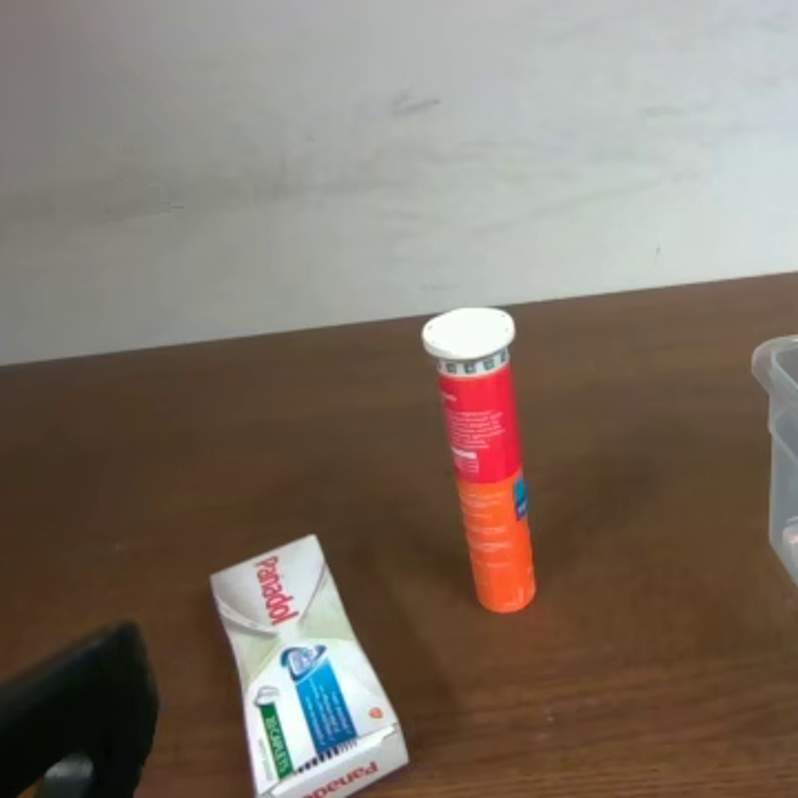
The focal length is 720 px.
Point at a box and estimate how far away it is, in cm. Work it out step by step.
Location: (320, 719)
Opposite edges: (242, 692), (365, 654)
Apparent size = √((365 - 242)² + (692 - 654)²) = 129 px
True size ≈ 4.6 cm
Depth = focal length · true size / apparent size = 720 · 4.6 / 129 = 25.7 cm
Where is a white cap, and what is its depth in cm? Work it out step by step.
Location: (468, 333)
Opposite edges: (422, 334), (513, 334)
Apparent size = 513 - 422 = 91 px
True size ≈ 3.4 cm
Depth = focal length · true size / apparent size = 720 · 3.4 / 91 = 26.9 cm
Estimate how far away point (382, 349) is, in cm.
58.6
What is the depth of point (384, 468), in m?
0.436
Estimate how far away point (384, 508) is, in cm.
40.3
